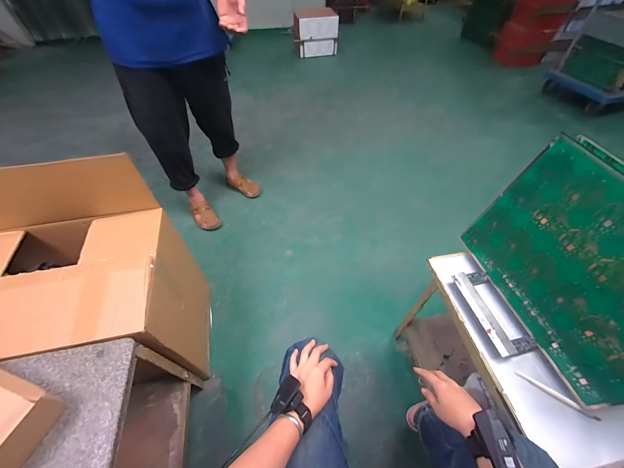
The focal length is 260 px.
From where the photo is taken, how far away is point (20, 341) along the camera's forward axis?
1.891 feet

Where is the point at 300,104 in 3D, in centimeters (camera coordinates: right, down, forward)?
(-9.9, -110.6, 225.5)

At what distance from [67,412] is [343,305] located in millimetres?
895

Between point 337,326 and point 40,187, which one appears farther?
point 337,326

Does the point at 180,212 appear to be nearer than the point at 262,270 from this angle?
No

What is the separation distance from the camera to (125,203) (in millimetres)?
781

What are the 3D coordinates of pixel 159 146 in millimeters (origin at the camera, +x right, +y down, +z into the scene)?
(-643, -371, 1115)

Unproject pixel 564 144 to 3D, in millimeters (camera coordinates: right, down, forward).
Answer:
(495, -175, 518)

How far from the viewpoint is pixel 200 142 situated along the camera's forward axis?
154.0 centimetres

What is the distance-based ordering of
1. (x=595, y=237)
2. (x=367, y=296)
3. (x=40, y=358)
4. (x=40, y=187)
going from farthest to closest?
(x=367, y=296)
(x=40, y=187)
(x=40, y=358)
(x=595, y=237)

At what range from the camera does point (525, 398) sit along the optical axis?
1.787 feet

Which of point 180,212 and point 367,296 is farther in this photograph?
point 180,212

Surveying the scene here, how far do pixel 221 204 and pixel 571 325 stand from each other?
1.494 meters

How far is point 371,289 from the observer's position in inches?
49.60

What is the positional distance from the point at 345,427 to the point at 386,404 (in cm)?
16.1

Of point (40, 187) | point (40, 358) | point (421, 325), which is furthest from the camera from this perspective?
point (421, 325)

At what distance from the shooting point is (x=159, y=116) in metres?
1.046

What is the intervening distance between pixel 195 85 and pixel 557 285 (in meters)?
1.299

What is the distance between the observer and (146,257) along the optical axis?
0.688 meters

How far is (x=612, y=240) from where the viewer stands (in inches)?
17.88

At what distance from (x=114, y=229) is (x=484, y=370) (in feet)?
3.319

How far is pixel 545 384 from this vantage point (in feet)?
1.799

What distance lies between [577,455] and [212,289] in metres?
1.176
